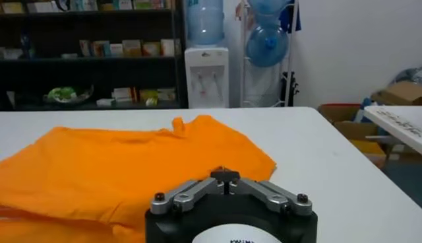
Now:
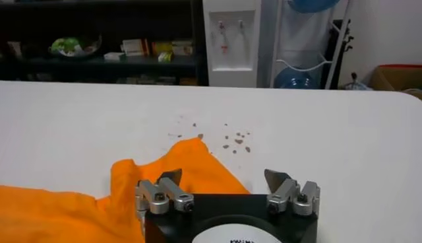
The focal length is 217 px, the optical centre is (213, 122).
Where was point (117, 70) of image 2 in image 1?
hidden
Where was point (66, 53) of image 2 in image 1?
[60, 100]
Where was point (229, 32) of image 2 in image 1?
[205, 81]
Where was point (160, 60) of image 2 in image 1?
[148, 104]
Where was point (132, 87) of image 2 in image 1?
[151, 111]
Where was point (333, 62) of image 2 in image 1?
[285, 102]
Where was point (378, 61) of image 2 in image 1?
[320, 101]
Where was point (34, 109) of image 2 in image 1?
[89, 124]
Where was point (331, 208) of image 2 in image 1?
[266, 148]
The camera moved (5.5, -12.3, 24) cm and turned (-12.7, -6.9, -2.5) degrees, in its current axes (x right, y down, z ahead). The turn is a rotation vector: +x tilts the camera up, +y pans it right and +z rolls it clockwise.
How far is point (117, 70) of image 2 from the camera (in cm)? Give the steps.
Same point in image 1: hidden, so can't triangulate
Estimated depth ≈ 162.0 cm
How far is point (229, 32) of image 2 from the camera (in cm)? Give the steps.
Same point in image 1: (205, 81)
Lens distortion: small
Corrected for the turn = (205, 81) rotated by (12.7, 6.9, 2.5) degrees = (235, 28)
Disparity in x = 235 − 229 = 6 px, too small to triangulate
Estimated depth ≈ 118.2 cm
